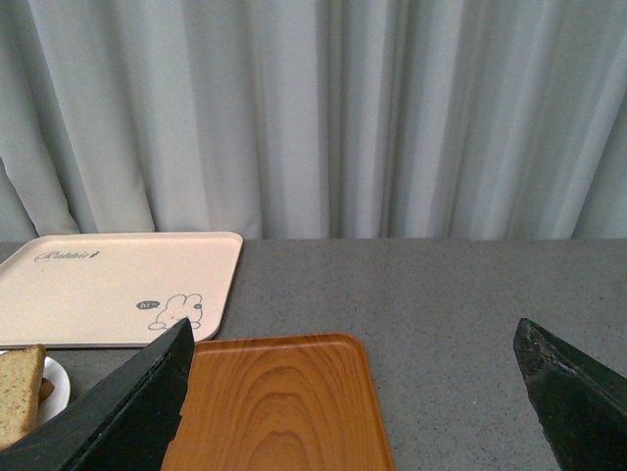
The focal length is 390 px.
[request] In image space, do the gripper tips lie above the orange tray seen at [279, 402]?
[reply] Yes.
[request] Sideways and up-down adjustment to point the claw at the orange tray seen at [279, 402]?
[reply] 44mm to the left, 276mm down.
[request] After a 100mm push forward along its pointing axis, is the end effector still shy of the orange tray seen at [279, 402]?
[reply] Yes.
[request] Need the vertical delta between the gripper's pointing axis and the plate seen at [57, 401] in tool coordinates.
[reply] 261mm down.
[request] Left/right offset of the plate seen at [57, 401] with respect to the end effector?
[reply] 263mm to the left.
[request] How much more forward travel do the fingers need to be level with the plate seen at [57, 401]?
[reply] 175mm.
